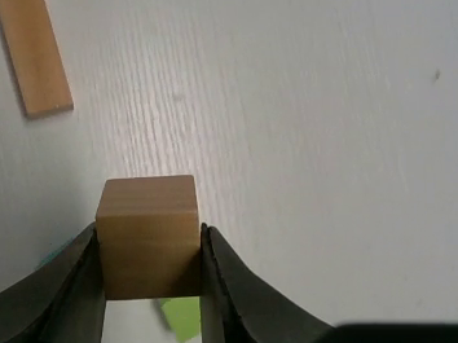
Q: Suppose the lime-green block located at (183,315) were placed in the tan cube located at (148,216)'s spot. Would it appear smaller in the camera image than it does now?
A: no
Q: Turning the image 90 degrees counterclockwise, in which half would the tan cube located at (148,216) land, bottom or top?
A: bottom
